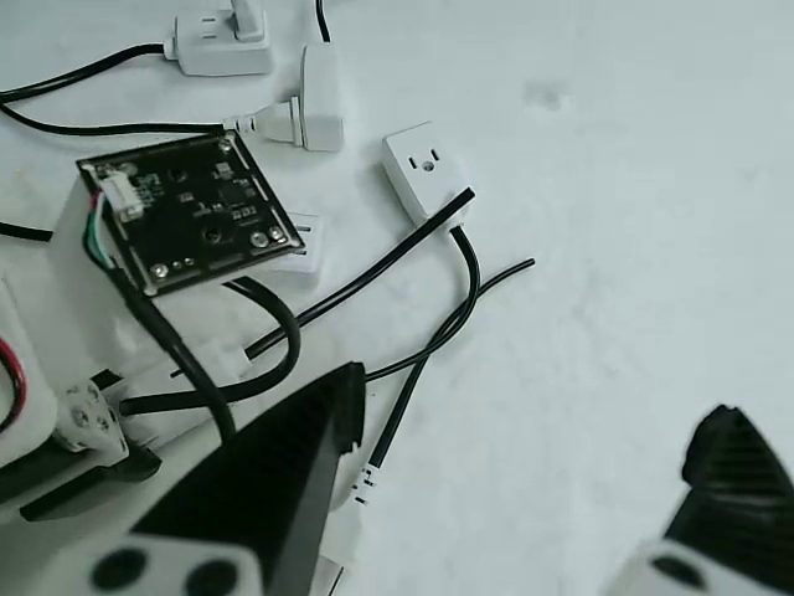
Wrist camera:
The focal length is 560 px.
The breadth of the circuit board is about 4.0 cm.
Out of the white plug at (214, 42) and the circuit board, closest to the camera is the circuit board.
